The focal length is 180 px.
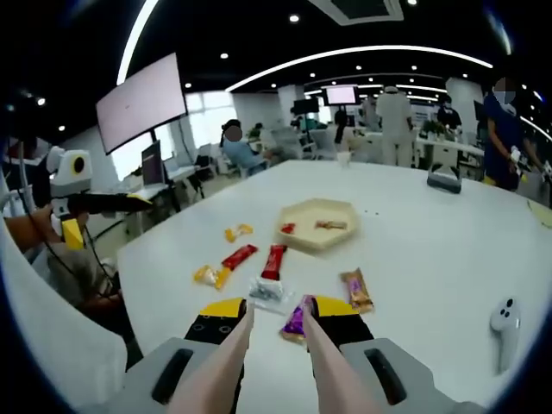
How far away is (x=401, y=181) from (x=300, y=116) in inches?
156.70

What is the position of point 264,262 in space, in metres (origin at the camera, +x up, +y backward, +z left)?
(-0.102, -0.370, 0.031)

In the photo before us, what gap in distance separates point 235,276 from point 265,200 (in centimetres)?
36.8

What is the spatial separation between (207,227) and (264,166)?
5.294 ft

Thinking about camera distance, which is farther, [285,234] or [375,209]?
[375,209]

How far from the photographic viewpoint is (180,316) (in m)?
0.258

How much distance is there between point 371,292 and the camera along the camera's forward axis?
0.252 meters

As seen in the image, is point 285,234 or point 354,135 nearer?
point 285,234

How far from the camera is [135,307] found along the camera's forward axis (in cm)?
26.9

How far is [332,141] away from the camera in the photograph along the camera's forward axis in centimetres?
217.2

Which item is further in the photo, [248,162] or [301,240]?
[248,162]

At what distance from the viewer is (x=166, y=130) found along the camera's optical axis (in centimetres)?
377.0

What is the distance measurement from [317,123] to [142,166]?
3.785m

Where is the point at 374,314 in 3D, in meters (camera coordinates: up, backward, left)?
(-0.149, -0.214, -0.142)

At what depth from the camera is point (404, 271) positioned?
0.267 meters

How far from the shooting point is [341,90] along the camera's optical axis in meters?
2.300

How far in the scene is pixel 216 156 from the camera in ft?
15.104
